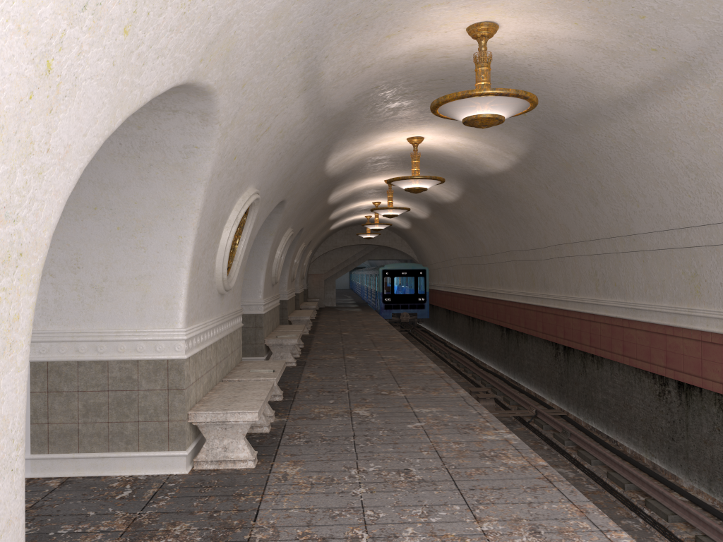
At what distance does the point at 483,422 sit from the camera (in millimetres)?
7010

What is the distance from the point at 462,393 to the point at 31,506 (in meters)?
5.62

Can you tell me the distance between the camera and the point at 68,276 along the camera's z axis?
17.3 feet

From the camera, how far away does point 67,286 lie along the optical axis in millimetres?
5278

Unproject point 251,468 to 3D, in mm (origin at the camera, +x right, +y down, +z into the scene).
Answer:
(-953, 1713, 5434)

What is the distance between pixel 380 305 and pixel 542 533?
2298cm

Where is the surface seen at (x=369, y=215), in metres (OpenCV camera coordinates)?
(0.33, -2.23, 25.20)

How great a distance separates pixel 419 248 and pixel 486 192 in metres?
14.6

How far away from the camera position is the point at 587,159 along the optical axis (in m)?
8.53

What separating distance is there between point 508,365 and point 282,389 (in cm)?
841

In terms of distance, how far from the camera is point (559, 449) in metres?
9.88

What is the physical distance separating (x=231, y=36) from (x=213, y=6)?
456 mm

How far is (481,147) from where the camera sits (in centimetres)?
1071

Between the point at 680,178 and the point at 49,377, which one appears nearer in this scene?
the point at 49,377

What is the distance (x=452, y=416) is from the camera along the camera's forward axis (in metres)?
7.30

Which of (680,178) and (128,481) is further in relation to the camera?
(680,178)

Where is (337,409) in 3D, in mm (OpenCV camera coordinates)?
(-293, 1717, 7748)

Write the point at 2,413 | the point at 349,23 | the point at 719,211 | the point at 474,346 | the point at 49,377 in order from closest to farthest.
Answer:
1. the point at 2,413
2. the point at 349,23
3. the point at 49,377
4. the point at 719,211
5. the point at 474,346

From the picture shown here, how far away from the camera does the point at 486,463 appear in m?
5.51

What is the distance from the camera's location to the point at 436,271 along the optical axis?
25.7m

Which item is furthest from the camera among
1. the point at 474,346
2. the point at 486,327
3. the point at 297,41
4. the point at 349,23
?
the point at 474,346

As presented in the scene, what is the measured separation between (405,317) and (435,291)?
5.55 ft

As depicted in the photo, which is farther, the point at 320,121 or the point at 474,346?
the point at 474,346
